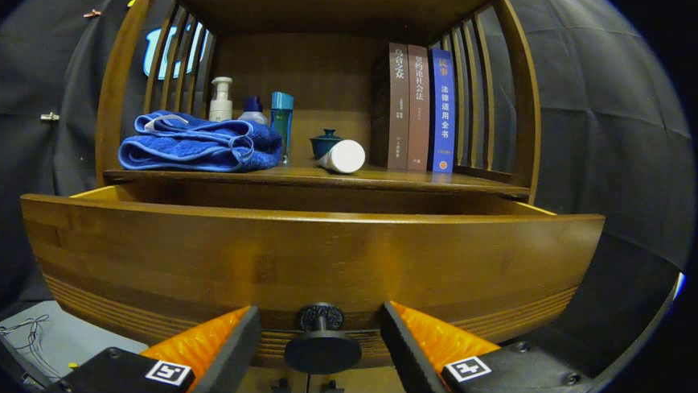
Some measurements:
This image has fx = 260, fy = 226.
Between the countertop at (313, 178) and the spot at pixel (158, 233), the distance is 0.155 m.
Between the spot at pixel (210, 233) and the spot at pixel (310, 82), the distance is 0.540 m.
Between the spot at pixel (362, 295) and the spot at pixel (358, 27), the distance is 0.625 m.
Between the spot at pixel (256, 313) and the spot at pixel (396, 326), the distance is 0.076 m.
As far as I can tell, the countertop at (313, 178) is 0.249 m from the camera.
